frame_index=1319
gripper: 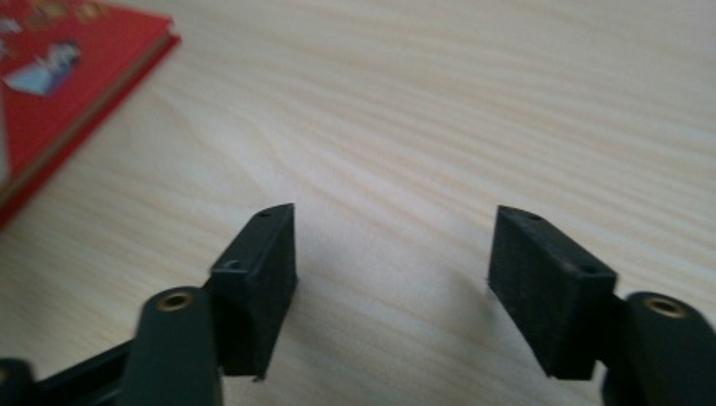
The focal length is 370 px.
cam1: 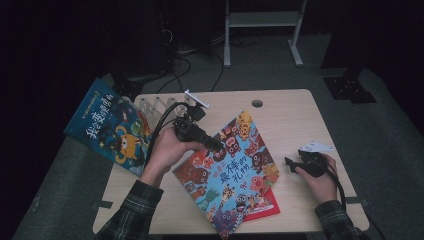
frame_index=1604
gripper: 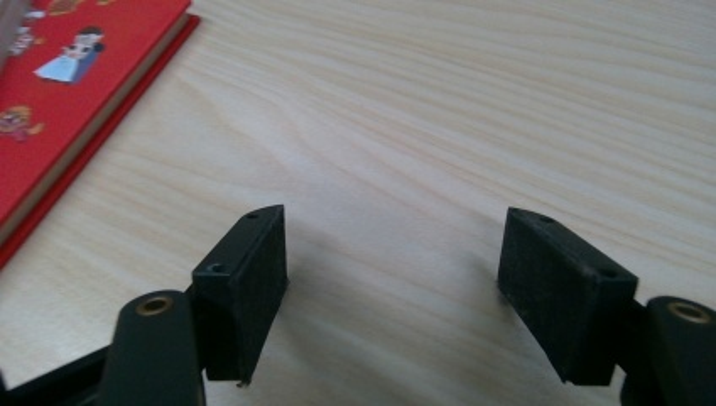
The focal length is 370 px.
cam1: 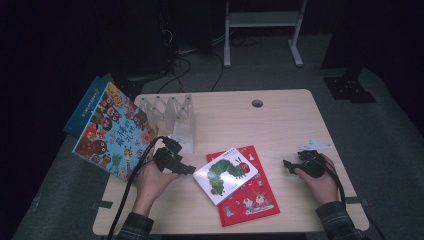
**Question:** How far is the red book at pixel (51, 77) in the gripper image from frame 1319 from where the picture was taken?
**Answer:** Roughly 132 mm.

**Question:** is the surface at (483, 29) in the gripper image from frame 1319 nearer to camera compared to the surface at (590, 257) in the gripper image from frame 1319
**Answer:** No.

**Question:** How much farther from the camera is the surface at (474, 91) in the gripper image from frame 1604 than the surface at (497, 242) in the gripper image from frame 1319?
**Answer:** 55 mm.

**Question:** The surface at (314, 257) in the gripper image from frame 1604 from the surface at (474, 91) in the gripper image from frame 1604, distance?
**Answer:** Roughly 91 mm.

